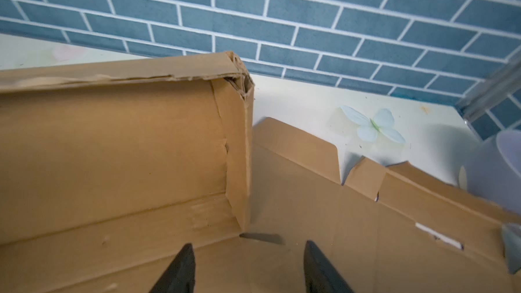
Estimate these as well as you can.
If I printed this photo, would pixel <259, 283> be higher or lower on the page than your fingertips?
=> lower
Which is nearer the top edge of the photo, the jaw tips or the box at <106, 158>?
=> the box at <106, 158>
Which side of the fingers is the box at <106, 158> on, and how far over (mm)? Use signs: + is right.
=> -125
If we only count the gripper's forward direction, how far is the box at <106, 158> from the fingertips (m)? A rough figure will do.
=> 0.09
